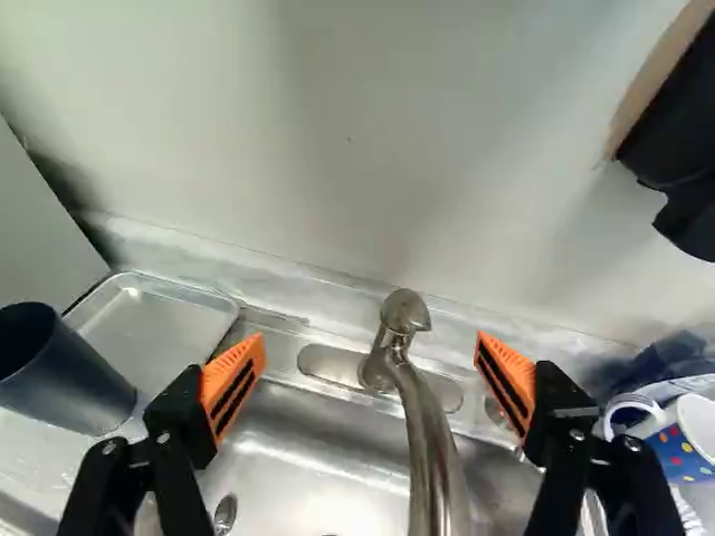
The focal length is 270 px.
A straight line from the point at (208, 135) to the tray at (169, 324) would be 0.304 metres long.
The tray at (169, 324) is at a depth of 0.435 metres.
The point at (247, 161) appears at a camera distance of 0.326 metres.
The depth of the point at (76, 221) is 0.443 metres.
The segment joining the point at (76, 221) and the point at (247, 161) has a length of 0.371 metres.
